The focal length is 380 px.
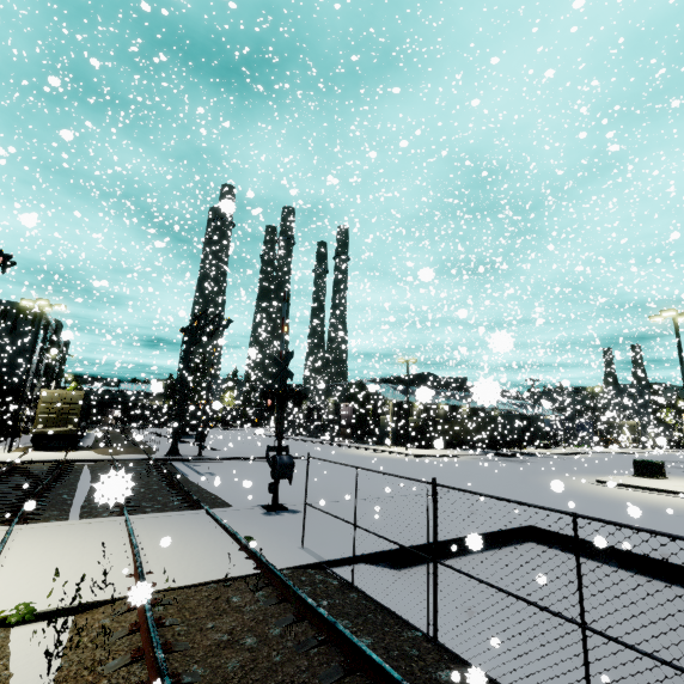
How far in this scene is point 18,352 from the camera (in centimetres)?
4979

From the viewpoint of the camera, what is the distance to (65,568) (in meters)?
7.27

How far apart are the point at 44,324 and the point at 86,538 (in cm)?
6332

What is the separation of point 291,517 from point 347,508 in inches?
85.7

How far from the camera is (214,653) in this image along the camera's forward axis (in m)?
4.87

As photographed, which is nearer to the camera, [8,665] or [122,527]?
[8,665]

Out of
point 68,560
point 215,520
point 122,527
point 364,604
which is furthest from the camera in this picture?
point 215,520

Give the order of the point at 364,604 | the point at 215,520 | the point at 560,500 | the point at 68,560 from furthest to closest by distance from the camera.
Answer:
1. the point at 560,500
2. the point at 215,520
3. the point at 68,560
4. the point at 364,604

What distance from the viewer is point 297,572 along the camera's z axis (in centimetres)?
752

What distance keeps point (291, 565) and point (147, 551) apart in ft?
10.1

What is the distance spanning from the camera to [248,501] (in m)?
14.6

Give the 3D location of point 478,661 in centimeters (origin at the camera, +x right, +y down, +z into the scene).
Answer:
(179, 416, 500)

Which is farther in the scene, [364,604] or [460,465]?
[460,465]

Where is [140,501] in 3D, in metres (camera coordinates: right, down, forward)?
(-6.84, 5.49, 13.46)

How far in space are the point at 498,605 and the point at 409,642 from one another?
2632 millimetres

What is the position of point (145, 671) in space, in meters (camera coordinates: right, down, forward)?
(-2.20, 3.72, 4.48)

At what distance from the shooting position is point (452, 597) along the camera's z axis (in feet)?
23.2

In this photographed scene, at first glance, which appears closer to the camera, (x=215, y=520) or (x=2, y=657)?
(x=2, y=657)

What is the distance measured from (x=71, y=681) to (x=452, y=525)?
30.4 feet

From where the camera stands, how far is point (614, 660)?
5.67m

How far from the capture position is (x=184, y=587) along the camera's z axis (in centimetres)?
670

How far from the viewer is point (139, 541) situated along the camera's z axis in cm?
892

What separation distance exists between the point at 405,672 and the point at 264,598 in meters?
2.76
